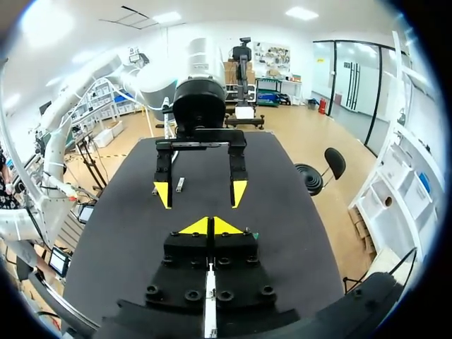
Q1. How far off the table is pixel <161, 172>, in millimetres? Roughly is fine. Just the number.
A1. 187

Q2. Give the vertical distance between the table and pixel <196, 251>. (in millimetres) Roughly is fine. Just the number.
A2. 233

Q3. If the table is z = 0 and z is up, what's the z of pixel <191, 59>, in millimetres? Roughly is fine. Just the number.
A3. 332

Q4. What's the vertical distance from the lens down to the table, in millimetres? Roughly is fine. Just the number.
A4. 313

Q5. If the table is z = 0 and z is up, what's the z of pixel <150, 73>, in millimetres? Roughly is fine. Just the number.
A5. 318

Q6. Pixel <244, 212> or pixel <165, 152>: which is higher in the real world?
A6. pixel <165, 152>

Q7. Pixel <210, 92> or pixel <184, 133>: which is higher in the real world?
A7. pixel <210, 92>

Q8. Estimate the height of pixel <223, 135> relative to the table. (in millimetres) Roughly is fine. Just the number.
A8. 214

